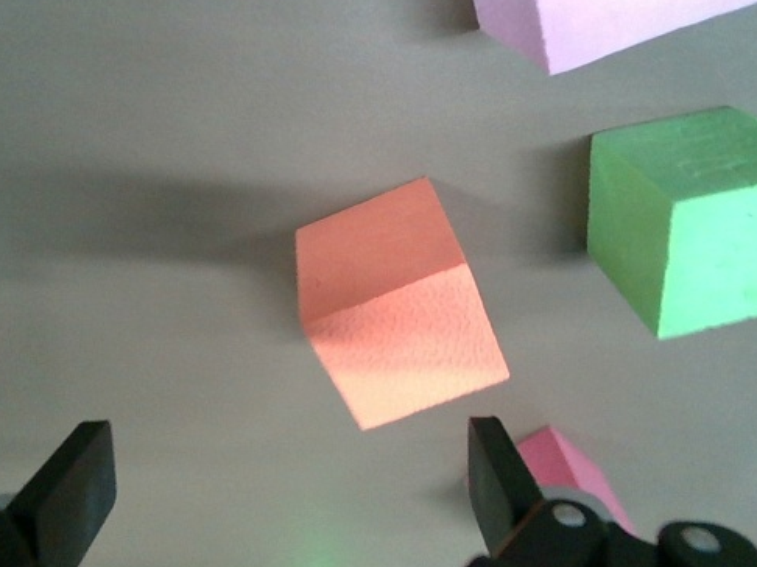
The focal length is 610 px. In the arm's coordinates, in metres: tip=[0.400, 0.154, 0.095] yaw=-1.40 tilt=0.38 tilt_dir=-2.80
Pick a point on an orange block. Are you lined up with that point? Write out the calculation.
Orange block: pixel (399, 321)
Spot straight below the gripper: (287, 268)
Offset right in the image ≈ 0.037 m
Offset up in the image ≈ -0.003 m
Image right, in the arm's axes = (cos(yaw), sin(yaw)) = (cos(-1.40), sin(-1.40)) = (0.170, -0.985)
Image up, in the arm's axes = (-sin(yaw), cos(yaw)) = (0.985, 0.170)
Move = offset right · image right + offset up · image up = 0.037 · (0.170, -0.985) + (-0.003) · (0.985, 0.170) = (0.003, -0.037) m
New position = tip + move = (0.400, 0.154) + (0.003, -0.037) = (0.403, 0.117) m
Distance to move = √(0.003² + (-0.037)²) = 0.037 m
Lined up (within 0.02 m)? 0.037 ≥ 0.02, so no
